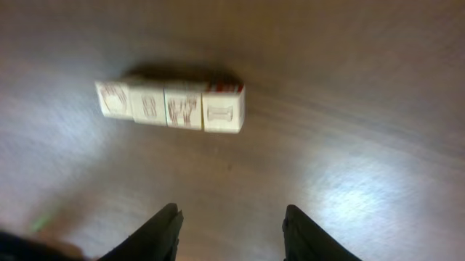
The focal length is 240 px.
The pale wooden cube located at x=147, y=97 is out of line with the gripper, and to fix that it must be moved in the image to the right.
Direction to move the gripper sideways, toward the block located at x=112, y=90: left.
